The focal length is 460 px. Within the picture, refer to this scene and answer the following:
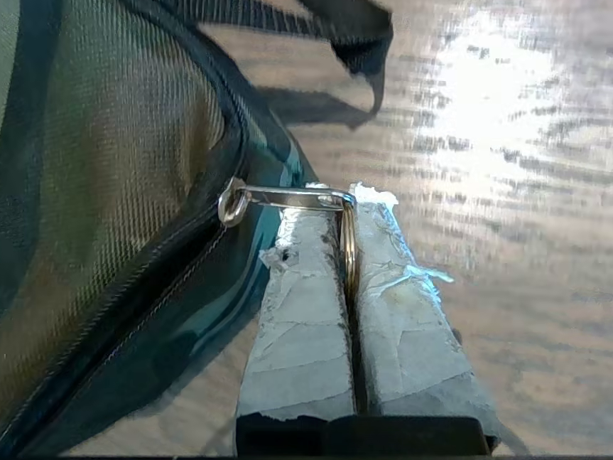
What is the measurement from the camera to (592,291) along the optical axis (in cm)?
24.5

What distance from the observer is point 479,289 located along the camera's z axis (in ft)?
0.843

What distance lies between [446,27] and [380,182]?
94 millimetres

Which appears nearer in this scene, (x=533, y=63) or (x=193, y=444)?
(x=533, y=63)

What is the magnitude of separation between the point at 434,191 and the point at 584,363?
0.121 meters

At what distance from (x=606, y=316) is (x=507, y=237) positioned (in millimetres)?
65

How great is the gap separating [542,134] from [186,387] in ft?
0.843

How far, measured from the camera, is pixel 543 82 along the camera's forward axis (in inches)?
9.72

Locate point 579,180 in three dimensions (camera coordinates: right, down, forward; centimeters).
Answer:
(14.5, -2.6, 24.5)

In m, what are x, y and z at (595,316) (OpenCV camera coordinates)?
(0.153, 0.046, 0.245)

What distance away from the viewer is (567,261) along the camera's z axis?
0.810 ft

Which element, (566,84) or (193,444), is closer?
(566,84)

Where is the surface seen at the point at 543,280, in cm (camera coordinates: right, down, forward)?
(12.8, 2.7, 25.0)

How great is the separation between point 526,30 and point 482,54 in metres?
0.025

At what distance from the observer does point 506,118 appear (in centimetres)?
25.1

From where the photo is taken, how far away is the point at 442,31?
0.258 m

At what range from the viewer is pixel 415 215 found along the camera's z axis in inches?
10.34

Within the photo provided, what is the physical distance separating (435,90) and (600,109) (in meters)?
0.085

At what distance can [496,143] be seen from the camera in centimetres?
25.3

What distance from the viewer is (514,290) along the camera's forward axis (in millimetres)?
253

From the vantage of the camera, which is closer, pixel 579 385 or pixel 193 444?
pixel 579 385
